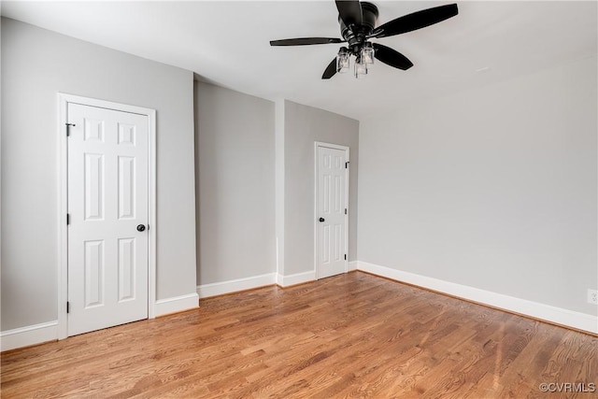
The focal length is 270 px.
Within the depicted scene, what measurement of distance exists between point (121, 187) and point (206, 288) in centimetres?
154

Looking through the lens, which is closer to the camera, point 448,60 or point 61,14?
point 61,14

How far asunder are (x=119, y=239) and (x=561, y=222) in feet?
14.6

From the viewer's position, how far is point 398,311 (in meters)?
3.09

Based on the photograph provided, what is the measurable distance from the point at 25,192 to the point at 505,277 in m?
4.84

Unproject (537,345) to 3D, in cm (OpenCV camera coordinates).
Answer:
(211, 129, 241)

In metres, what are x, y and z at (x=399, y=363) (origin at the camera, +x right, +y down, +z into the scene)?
(0.78, 1.28, 2.12)

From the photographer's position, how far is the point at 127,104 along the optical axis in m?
2.69

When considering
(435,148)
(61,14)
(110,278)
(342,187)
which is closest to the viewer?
(61,14)

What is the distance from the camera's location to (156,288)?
9.42ft

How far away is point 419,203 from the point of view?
398 centimetres

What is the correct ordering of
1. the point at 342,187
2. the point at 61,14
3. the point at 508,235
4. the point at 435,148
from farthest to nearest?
the point at 342,187, the point at 435,148, the point at 508,235, the point at 61,14

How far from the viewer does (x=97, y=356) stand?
2182mm

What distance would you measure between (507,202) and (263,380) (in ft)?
10.4

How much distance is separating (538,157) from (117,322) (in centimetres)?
467

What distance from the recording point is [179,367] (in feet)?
6.72

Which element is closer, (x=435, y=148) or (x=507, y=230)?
(x=507, y=230)

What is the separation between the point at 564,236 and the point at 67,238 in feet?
15.7

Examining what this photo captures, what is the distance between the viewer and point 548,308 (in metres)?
2.86

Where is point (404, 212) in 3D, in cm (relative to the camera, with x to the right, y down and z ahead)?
(161, 20, 417)

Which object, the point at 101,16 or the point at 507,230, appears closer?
the point at 101,16

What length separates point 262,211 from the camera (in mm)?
3932

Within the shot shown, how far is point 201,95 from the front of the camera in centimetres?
336
